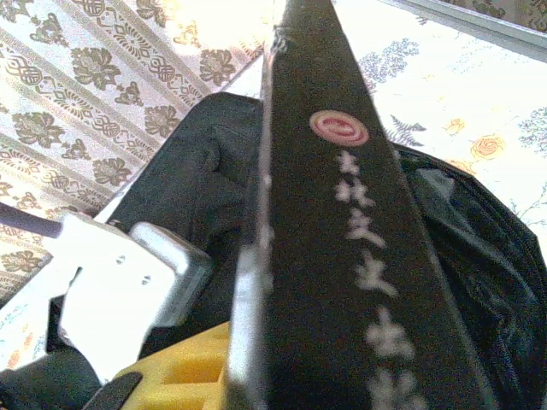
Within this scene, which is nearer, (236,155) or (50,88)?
(236,155)

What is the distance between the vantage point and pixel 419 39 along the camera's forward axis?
398 millimetres

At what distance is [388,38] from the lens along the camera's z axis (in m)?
0.427

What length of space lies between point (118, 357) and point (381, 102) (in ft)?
1.179

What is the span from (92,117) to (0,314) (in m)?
0.464

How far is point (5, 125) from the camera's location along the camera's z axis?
20.44 inches

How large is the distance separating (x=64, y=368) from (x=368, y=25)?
502mm

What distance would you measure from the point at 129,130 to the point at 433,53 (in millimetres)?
502

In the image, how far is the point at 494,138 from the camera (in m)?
0.299

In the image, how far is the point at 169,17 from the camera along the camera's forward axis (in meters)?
0.516

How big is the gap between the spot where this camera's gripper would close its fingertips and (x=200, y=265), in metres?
0.084

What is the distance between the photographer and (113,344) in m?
0.164

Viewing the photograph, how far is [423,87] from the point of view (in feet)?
1.196

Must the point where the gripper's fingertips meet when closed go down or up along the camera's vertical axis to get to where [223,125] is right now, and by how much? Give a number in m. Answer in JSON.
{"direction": "up", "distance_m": 0.121}

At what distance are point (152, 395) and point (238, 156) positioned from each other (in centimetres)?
29.5

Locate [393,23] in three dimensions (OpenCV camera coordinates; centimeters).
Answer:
(15.4, -23.8, 43.4)

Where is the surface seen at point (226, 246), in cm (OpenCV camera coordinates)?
(-4.3, 3.7, 29.5)

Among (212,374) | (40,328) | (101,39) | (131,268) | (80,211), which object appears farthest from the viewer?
(80,211)

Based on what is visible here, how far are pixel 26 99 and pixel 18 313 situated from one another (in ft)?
1.340

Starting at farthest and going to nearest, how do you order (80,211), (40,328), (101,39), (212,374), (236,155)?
(80,211)
(40,328)
(101,39)
(236,155)
(212,374)

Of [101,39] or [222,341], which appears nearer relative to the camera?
[222,341]

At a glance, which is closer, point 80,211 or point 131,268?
point 131,268

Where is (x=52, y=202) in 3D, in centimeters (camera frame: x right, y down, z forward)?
(-42.7, -0.4, 63.2)

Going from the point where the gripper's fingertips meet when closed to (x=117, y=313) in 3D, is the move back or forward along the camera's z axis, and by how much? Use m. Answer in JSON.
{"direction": "forward", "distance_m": 0.069}

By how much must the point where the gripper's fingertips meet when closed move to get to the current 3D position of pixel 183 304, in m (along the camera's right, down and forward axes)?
(-0.049, 0.016, 0.079)

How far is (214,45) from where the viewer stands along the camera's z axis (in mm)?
570

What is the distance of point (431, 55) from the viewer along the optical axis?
0.378 meters
